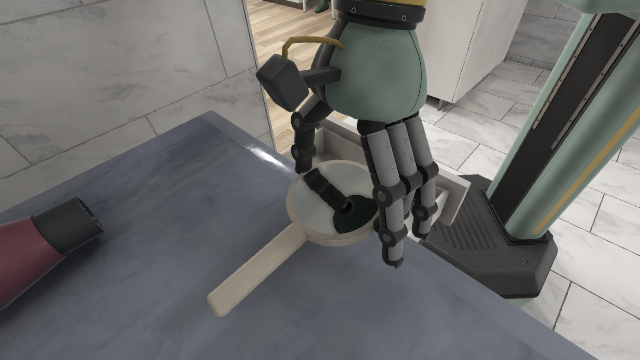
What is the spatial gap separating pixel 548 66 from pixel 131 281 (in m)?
3.04

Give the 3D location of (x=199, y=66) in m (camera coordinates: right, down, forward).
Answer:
(-0.402, -0.379, 0.955)

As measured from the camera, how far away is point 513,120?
187.2cm

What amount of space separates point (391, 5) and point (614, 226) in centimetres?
173.1

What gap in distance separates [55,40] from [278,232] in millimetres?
778

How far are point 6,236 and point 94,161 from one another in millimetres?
713

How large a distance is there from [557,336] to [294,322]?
230 mm

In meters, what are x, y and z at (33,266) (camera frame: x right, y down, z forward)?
(-0.278, 0.084, 0.278)

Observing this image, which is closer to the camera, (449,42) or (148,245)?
(148,245)

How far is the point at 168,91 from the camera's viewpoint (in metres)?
0.92

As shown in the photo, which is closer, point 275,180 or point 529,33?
point 275,180

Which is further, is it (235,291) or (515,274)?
(515,274)

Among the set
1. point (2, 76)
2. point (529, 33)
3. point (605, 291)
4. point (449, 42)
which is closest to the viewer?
point (2, 76)

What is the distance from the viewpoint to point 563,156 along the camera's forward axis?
0.73m

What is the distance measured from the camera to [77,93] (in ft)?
2.48

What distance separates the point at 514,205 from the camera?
938 mm

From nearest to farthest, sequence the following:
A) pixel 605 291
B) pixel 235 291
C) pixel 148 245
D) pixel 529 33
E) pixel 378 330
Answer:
1. pixel 235 291
2. pixel 378 330
3. pixel 148 245
4. pixel 605 291
5. pixel 529 33

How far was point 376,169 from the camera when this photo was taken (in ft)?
0.65

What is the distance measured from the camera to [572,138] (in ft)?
2.31

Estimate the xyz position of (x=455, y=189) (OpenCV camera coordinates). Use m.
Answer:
(0.261, 0.018, 0.551)

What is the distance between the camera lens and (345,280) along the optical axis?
0.29 metres

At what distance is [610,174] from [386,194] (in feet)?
6.47

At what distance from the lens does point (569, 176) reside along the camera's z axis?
2.454 ft
